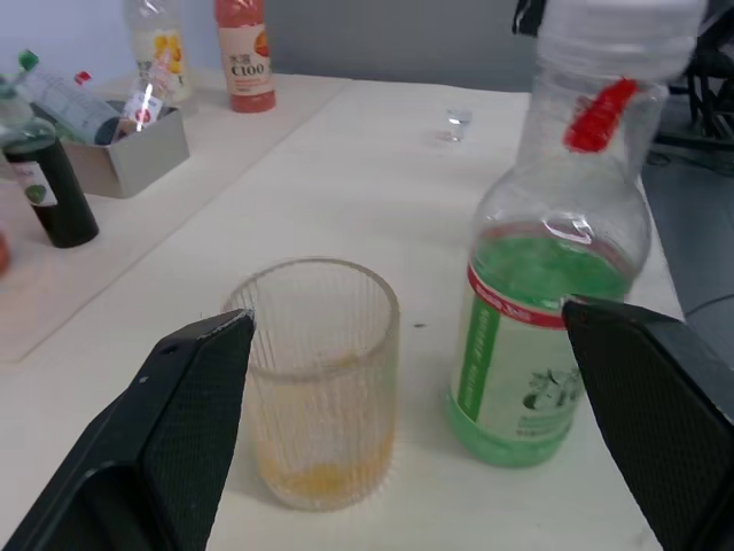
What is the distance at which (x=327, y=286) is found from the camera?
20.2 centimetres

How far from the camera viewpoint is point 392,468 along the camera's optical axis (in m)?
0.219

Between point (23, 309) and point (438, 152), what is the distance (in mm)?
407

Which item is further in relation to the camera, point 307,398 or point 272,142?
point 272,142

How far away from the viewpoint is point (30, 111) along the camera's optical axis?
326 millimetres

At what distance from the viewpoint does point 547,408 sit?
0.180 m

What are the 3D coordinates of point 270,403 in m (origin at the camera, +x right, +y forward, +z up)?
(-0.034, 0.161, -0.046)

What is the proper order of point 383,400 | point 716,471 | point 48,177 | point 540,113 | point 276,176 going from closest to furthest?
point 716,471, point 540,113, point 383,400, point 48,177, point 276,176

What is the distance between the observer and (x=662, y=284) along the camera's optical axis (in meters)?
0.320

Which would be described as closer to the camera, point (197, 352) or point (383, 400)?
point (197, 352)

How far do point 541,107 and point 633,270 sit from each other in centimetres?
6.4

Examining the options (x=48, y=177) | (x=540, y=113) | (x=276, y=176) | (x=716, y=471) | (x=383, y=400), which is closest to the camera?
(x=716, y=471)

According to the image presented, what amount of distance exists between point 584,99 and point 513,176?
0.041 m

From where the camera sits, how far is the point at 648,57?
112 millimetres

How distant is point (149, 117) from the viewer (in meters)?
0.446

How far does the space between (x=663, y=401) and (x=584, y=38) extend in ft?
0.311

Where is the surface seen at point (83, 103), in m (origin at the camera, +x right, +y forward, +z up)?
(-0.293, 0.465, 0.180)

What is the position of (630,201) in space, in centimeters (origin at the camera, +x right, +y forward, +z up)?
(8.9, 14.8, 2.5)

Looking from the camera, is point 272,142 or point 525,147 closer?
point 525,147

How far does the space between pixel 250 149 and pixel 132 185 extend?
0.457ft

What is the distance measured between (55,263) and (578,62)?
389 millimetres

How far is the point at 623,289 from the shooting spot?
0.505 feet

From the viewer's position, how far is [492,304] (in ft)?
0.538
